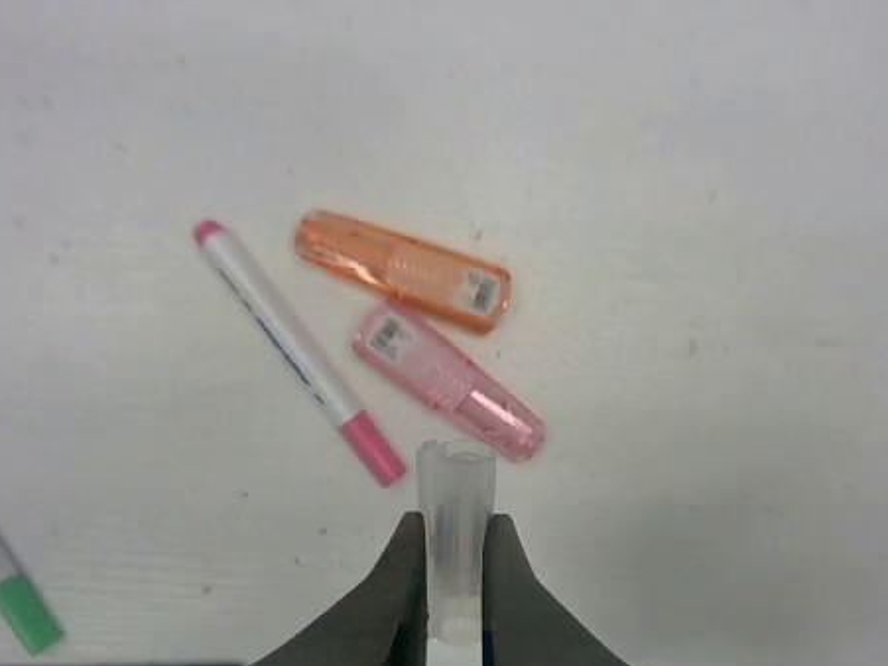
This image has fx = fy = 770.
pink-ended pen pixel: (300, 355)
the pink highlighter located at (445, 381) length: 3.3in.
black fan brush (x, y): Not found.
